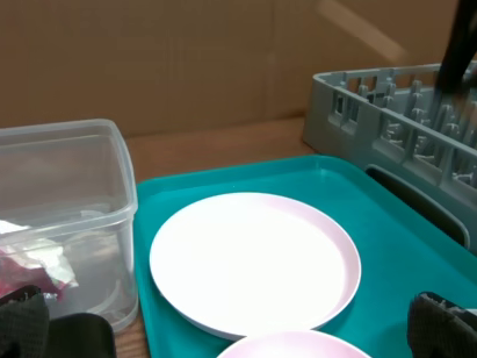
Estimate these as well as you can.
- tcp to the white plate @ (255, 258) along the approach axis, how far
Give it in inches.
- It's 8.5 in.
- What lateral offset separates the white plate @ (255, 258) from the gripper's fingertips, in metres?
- Approximately 0.025 m to the right.
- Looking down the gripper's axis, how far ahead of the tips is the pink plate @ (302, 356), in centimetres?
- Roughly 8.9 cm ahead of the tips.
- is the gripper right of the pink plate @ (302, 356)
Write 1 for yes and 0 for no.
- 0
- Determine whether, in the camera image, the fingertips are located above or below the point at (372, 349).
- In the camera image, the fingertips are above the point at (372, 349).
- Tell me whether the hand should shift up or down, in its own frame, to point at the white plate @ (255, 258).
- The gripper should go down.
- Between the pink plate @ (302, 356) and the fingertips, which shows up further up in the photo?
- The fingertips are further up in the photo.
